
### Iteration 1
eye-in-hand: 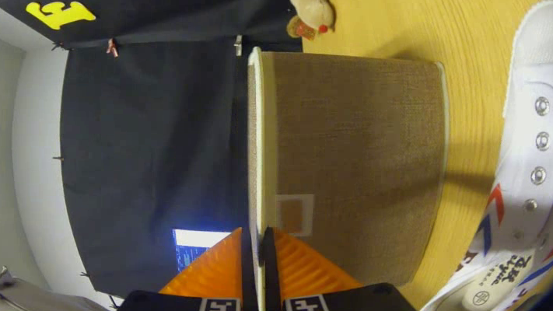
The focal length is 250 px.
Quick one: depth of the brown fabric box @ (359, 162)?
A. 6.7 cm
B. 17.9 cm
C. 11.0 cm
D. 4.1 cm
B
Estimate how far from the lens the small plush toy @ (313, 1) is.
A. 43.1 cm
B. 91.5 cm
A
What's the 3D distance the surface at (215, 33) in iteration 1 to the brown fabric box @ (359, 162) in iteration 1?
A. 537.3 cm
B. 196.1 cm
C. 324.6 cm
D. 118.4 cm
D
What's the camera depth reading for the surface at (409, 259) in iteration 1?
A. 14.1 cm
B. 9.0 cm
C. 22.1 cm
C

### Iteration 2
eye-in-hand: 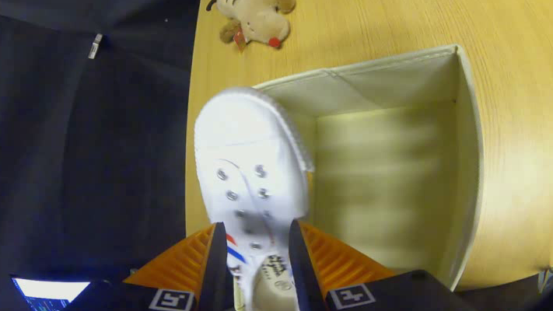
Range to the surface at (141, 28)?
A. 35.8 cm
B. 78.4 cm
B
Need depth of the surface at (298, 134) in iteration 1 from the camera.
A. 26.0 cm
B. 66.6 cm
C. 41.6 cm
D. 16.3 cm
D
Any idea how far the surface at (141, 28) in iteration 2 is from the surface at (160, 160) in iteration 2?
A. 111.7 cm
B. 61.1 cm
B
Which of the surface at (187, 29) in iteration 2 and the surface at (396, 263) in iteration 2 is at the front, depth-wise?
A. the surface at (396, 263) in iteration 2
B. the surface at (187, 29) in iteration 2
A
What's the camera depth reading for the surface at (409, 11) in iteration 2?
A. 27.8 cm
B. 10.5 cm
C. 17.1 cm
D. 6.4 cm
A
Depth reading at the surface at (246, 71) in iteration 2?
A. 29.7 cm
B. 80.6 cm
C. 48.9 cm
C
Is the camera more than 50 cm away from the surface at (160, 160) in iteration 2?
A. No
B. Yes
B
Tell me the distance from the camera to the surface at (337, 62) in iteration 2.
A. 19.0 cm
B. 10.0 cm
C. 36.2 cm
C
